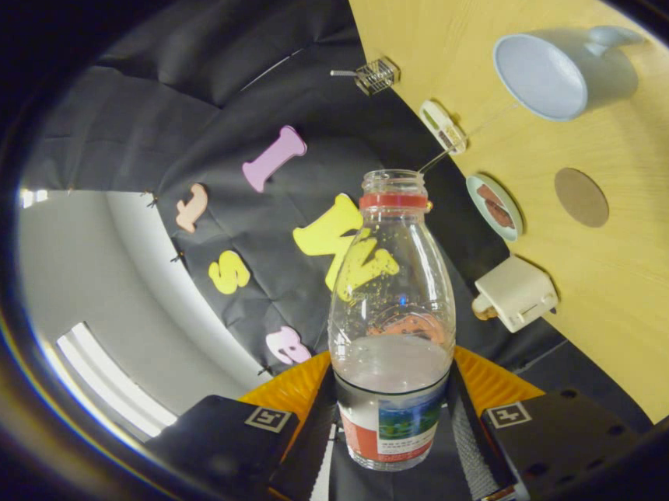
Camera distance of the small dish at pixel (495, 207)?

It's 18.8 in away.

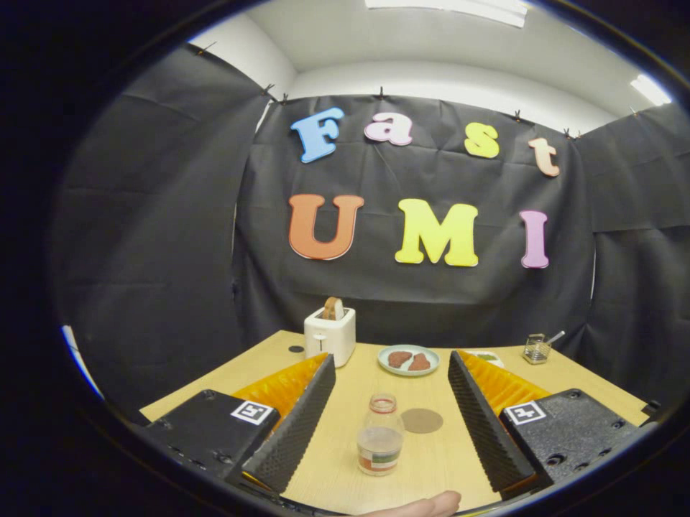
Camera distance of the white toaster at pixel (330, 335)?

It's 24.5 in away.

